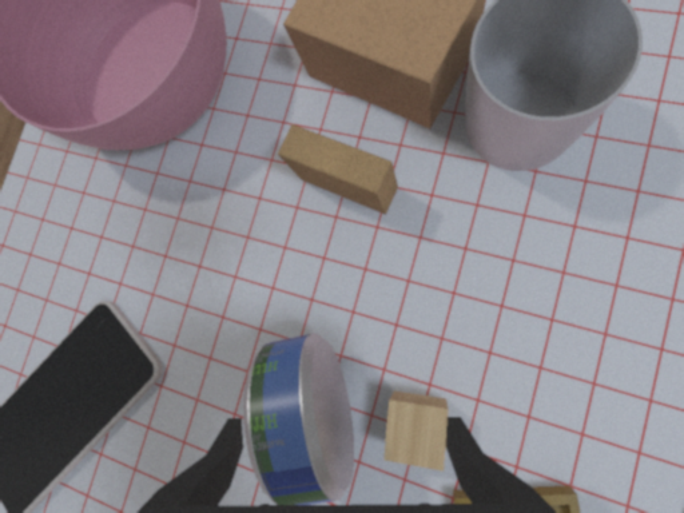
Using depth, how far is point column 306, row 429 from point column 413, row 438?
7.1 cm

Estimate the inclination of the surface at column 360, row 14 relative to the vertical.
90°

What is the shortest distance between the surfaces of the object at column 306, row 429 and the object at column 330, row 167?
8.5 cm

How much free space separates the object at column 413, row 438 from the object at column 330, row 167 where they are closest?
11.3 cm

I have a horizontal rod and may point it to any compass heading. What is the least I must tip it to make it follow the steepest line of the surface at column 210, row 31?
86°

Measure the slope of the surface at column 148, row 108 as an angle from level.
89°

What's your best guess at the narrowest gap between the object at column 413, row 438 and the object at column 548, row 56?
14.6 cm

